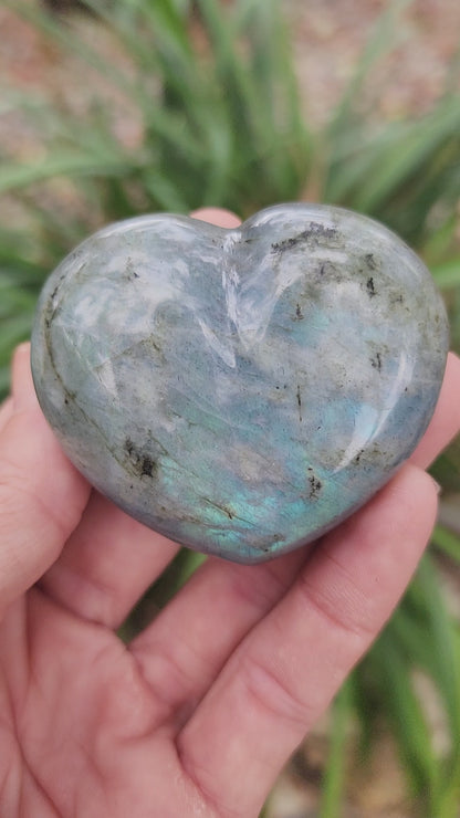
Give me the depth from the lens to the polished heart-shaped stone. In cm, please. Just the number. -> 20.0
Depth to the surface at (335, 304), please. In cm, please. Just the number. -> 19.9
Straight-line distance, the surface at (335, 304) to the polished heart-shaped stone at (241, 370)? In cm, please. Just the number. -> 2.1
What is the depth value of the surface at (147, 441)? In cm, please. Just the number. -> 20.1
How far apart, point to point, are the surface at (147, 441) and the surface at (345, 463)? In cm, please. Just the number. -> 3.6
